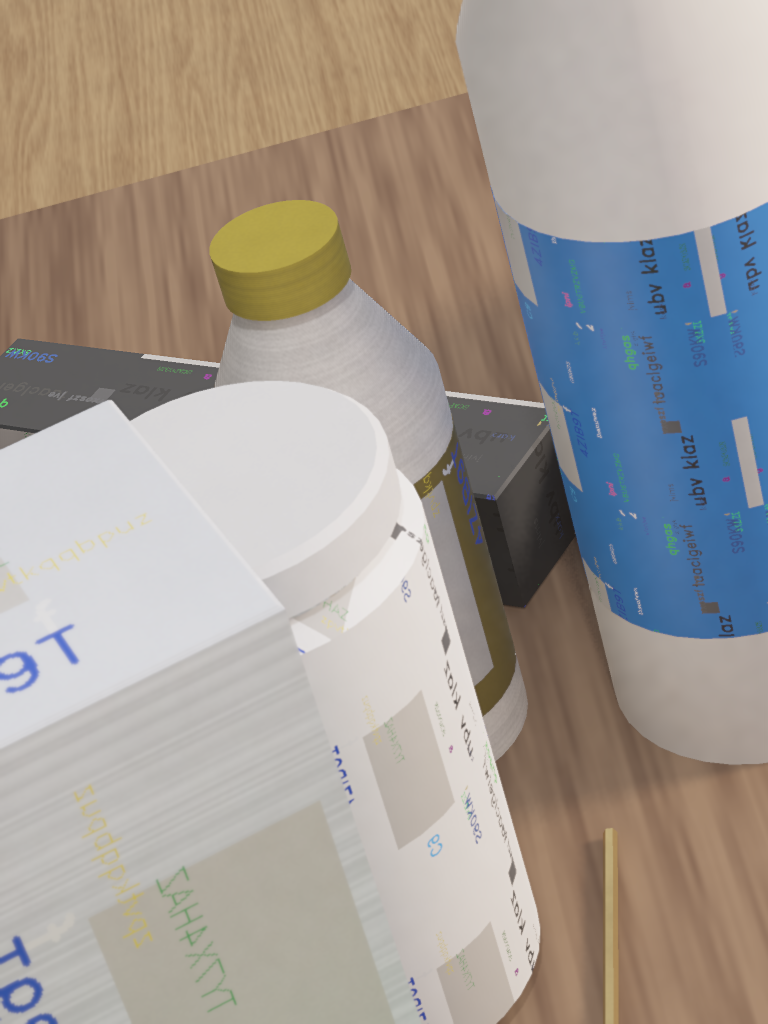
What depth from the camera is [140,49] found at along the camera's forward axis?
307.1cm

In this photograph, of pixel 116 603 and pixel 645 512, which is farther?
pixel 645 512

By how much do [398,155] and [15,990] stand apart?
1.895 feet

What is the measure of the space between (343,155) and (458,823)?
424 millimetres

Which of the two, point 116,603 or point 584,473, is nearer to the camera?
point 116,603

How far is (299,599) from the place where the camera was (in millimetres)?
537

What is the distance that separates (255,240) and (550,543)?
0.156m

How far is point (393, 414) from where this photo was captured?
632mm

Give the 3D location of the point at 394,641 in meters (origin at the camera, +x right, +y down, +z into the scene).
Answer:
(0.002, 0.026, 0.553)

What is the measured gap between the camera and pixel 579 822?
0.667 meters

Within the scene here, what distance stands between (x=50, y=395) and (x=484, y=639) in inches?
7.50

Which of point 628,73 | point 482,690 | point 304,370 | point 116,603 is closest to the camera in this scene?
point 116,603

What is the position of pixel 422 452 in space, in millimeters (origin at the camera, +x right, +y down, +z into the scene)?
(9, -14, 640)

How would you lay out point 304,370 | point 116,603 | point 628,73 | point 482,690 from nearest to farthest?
point 116,603
point 628,73
point 304,370
point 482,690

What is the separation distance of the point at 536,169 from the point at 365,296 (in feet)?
0.229

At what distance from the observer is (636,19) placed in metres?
0.558

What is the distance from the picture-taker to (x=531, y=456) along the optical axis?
2.393 ft

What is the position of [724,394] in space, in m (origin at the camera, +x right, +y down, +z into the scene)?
(0.074, -0.026, 0.606)

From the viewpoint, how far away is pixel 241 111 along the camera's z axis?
2894mm

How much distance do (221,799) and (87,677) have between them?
0.030 metres

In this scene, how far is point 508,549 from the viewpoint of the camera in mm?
726

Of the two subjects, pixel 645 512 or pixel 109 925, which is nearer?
pixel 109 925

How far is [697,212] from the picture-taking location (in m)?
0.579
